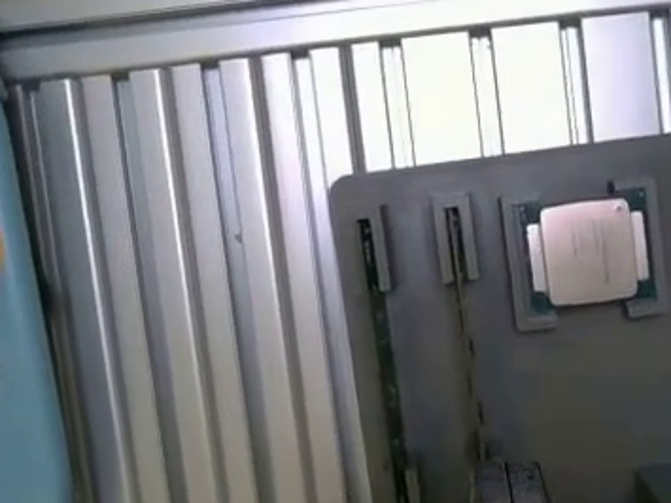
<question>narrower than 2.9 inches, the square silver processor @ (586, 244)?</question>
<answer>yep</answer>
